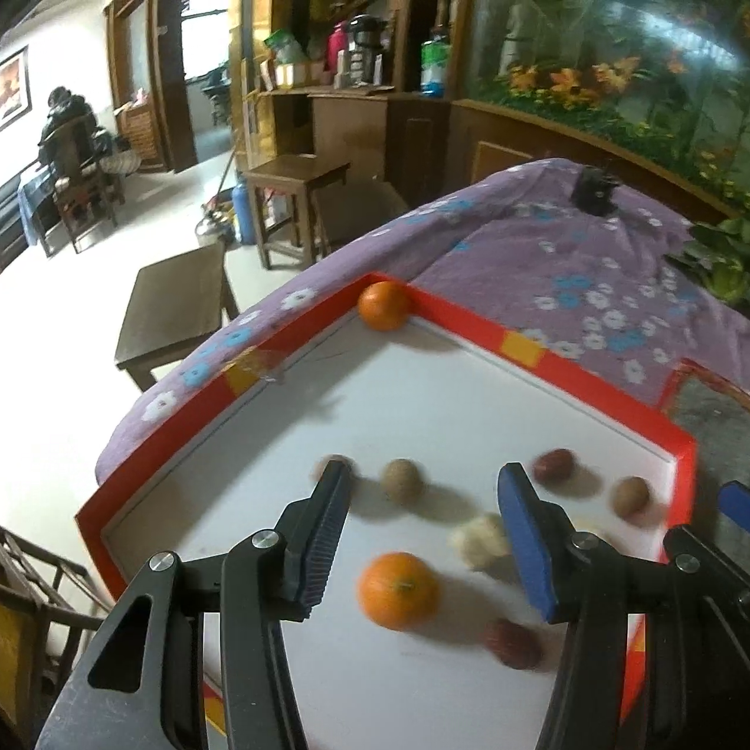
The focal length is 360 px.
[request] After a horizontal flip of the picture, which one should I tell a viewer is the rightmost, the orange at (397, 588) or the red date?
[reply] the orange
[request] Imagine walking toward the camera from a point far beyond both objects along its line of sight. Which would you reach first, the red date or the orange at (397, 588)?
[reply] the red date
[request] If a cursor that belongs on the brown round fruit at (404, 480) sat on the red date instead, which way would it be off, left or right?
[reply] right
